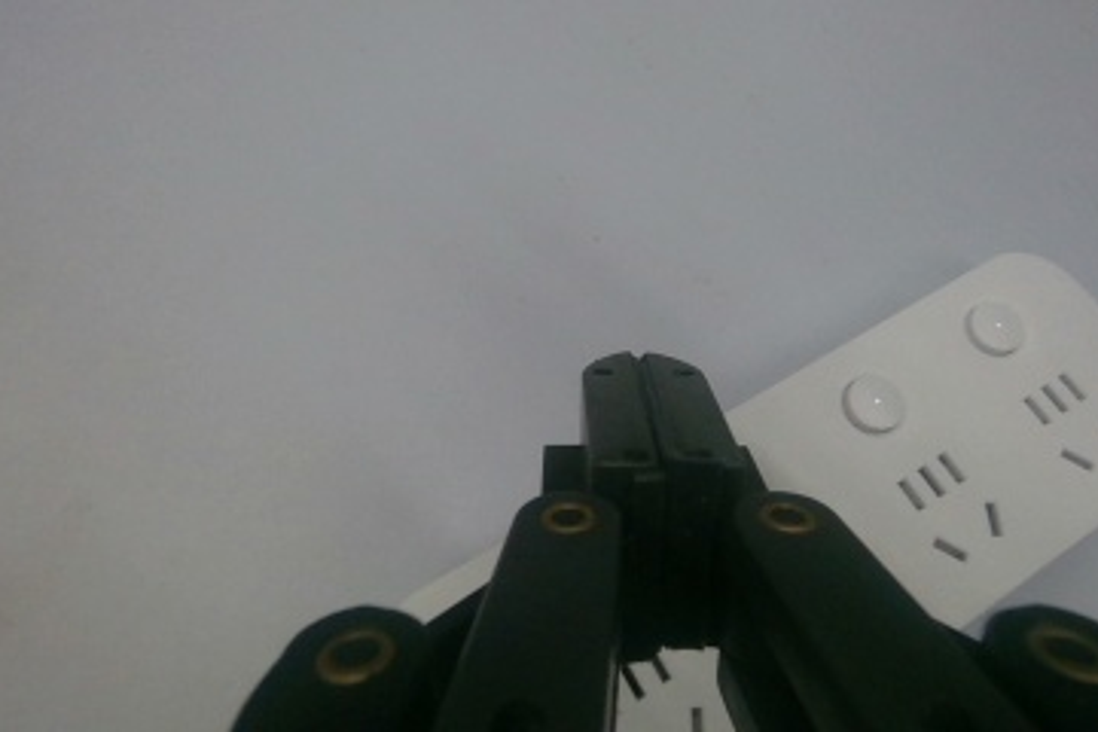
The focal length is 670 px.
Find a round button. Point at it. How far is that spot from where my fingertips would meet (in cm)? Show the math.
Where the fingertips would meet: at (618, 404), depth ≈ 11.2 cm
Round button: at (870, 401), depth ≈ 16.1 cm
Forward = object depth - fingertip depth = 16.1 - 11.2 = 4.9 cm
Right of the fingertips ≈ 6.5 cm
Down from the fingertips ≈ 0.2 cm
Total distance = √(forward² + right² + down²) = √(4.9² + 6.5² + 0.2²) = 8.1 cm
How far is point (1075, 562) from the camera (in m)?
0.181
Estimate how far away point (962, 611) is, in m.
0.144
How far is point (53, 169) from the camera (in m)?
0.212
